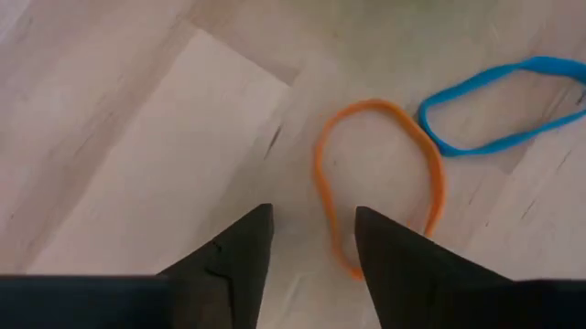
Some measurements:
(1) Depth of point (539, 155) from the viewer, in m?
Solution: 0.117 metres
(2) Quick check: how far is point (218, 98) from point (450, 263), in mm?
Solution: 86 millimetres
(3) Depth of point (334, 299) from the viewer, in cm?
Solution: 10.9 centimetres
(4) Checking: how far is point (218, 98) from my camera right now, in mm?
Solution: 106 millimetres
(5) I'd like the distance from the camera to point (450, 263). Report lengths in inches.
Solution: 2.5 inches
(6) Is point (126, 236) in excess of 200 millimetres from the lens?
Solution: no
